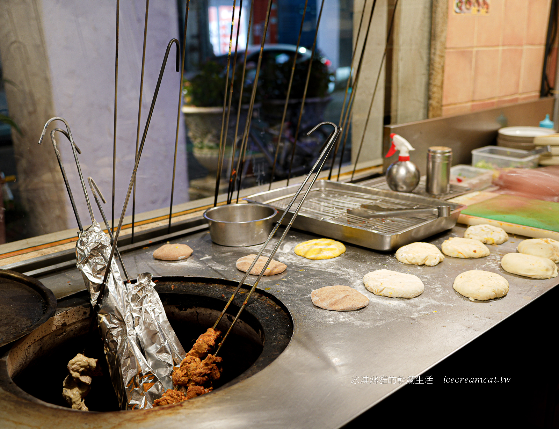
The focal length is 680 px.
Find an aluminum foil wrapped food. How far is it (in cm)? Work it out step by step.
Position in the image: (129, 325)
Edges: (91, 226), (158, 398)
Span in pixels = √((158 − 91)² + (398 − 226)²) = 185 px
True span ≈ 33.3 cm
Distance = focal length × true span / span in pixels = 680 × 33.3 / 185 = 122.4 cm
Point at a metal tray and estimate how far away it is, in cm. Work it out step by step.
Position in the image: (355, 227)
Edges: (244, 199), (455, 224)
Span in pixels = √((455 − 244)² + (224 − 199)²) = 212 px
True span ≈ 49.8 cm
Distance = focal length × true span / span in pixels = 680 × 49.8 / 212 = 159.7 cm
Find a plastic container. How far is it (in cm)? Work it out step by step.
Position in the image: (502, 158)
Edges: (472, 155), (538, 160)
Span in pixels = √((538 − 472)² + (160 − 155)²) = 66 px
True span ≈ 21.4 cm
Distance = focal length × true span / span in pixels = 680 × 21.4 / 66 = 220.5 cm
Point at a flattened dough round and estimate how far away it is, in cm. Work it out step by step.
Position in the image: (393, 284)
Edges: (363, 280), (424, 288)
Span in pixels = √((424 − 363)² + (288 − 280)²) = 62 px
True span ≈ 12.0 cm
Distance = focal length × true span / span in pixels = 680 × 12.0 / 62 = 131.6 cm
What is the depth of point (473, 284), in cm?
128.8
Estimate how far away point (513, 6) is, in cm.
238.5
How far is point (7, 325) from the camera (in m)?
1.158
